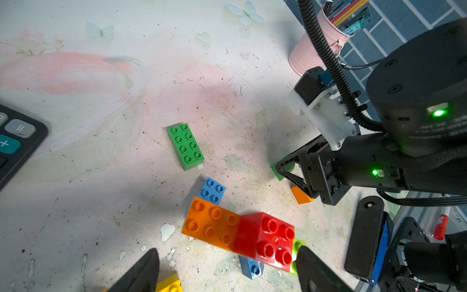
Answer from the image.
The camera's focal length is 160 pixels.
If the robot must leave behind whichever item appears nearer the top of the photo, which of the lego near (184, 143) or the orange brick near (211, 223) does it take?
The orange brick.
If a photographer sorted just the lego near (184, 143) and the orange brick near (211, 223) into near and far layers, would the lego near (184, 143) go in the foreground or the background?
The background.
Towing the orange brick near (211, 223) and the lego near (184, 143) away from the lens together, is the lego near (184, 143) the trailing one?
No.
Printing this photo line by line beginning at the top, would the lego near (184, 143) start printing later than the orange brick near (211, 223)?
No.
